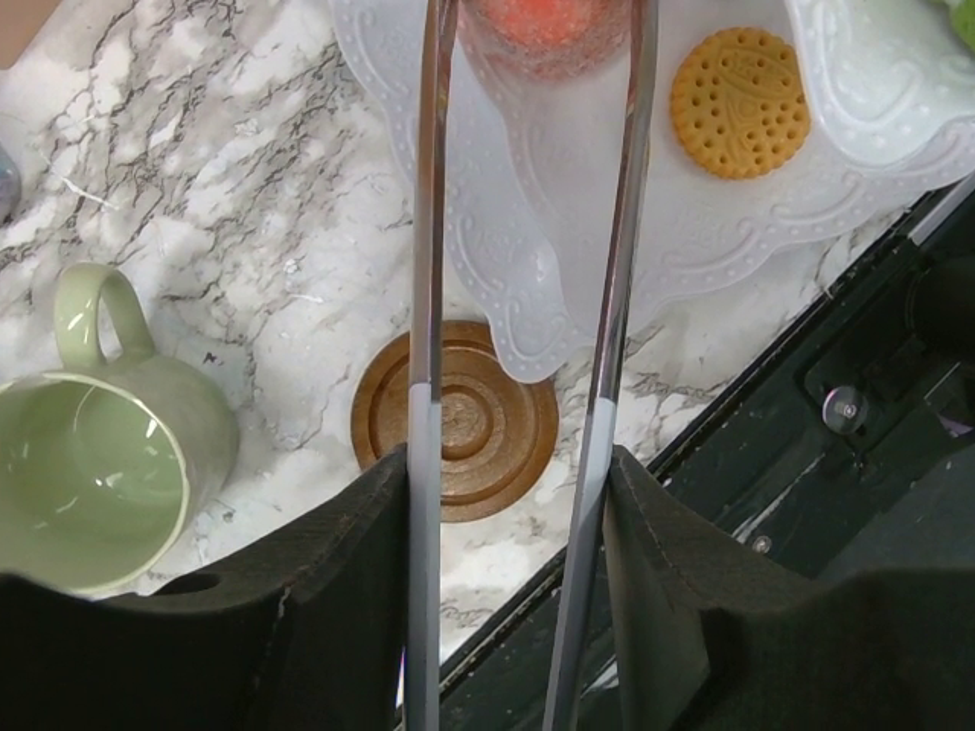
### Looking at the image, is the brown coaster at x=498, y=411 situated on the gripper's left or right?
left

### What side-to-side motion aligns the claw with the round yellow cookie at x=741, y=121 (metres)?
0.072 m to the right

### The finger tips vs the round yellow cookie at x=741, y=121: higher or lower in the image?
lower

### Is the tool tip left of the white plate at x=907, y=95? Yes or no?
yes

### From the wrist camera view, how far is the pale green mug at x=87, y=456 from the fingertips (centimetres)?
27.0 cm

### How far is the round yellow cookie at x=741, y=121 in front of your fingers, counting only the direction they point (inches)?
4.7 in

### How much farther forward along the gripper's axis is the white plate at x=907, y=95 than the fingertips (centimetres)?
0.9 cm

